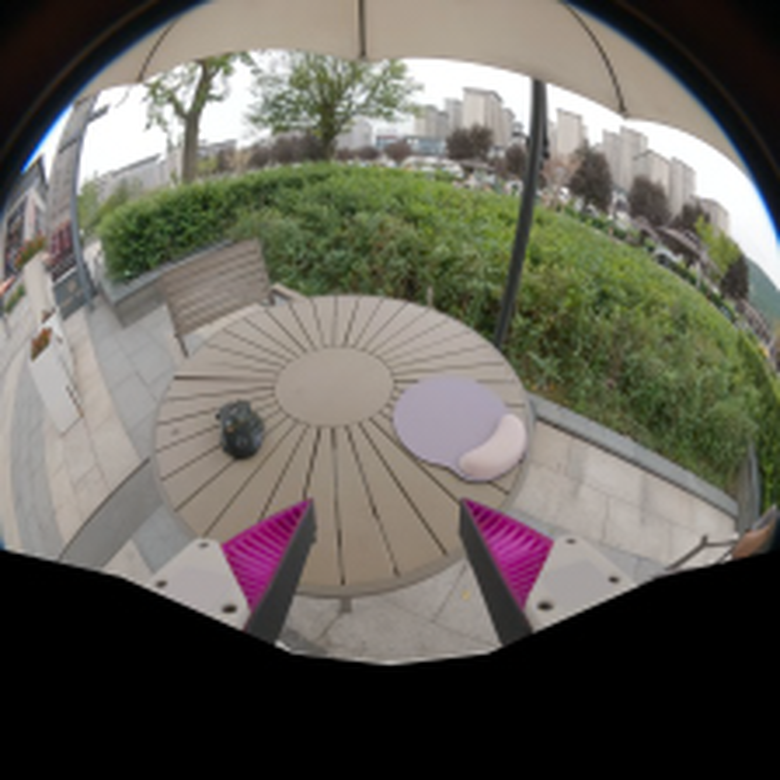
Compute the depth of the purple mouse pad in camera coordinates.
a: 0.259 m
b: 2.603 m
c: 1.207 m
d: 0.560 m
d

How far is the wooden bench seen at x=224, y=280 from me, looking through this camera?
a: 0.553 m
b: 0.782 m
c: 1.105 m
c

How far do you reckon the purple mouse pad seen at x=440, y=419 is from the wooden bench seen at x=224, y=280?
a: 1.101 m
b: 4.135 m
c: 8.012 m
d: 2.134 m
a

